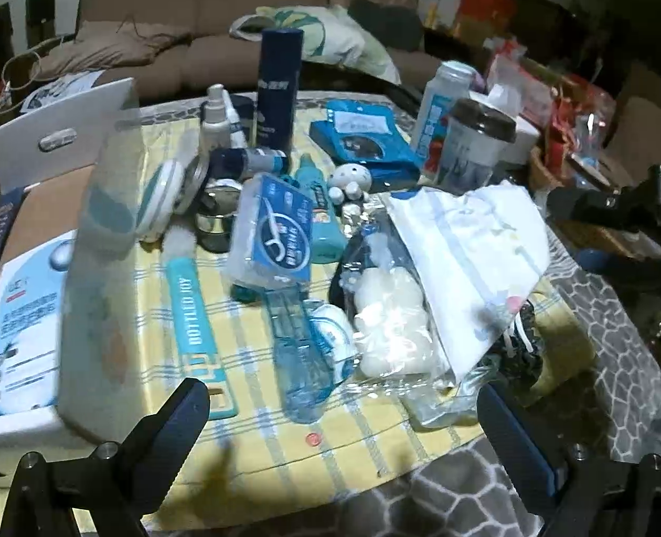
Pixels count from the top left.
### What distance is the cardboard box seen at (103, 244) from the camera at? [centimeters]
Approximately 16.1 centimeters.

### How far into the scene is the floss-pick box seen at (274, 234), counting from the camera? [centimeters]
Approximately 22.7 centimeters.

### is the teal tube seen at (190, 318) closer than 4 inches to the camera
Nope.

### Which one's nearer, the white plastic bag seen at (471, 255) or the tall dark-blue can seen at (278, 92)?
The white plastic bag.

